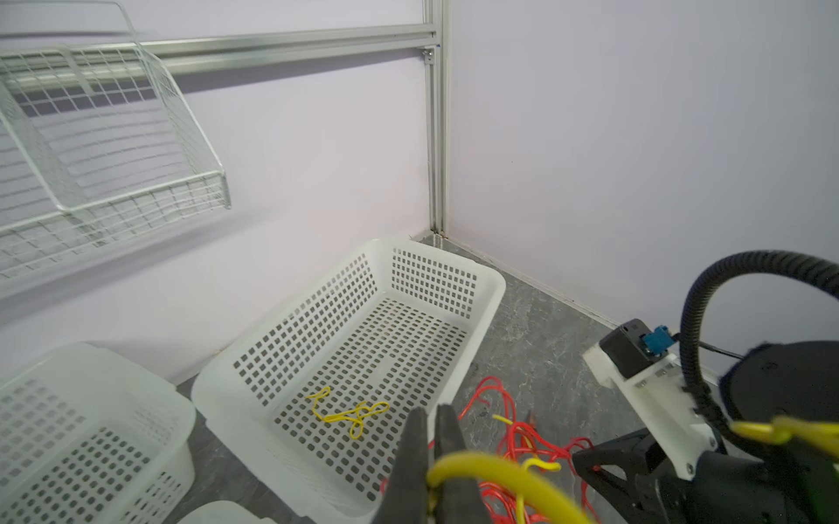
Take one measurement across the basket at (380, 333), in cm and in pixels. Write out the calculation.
Physical span ≈ 35.1 cm
Edges: (261, 480), (423, 245)
Span in pixels = √((423 − 261)² + (480 − 245)²) = 285 px
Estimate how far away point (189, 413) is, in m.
0.298
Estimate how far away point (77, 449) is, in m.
0.371
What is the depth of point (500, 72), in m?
0.522
